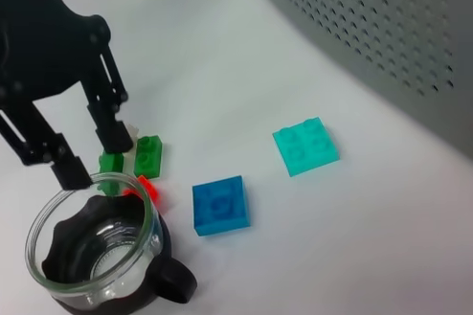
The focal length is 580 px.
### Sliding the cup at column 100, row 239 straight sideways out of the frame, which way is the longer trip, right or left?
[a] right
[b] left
[a]

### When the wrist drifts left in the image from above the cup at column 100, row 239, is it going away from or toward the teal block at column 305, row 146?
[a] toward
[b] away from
[b]

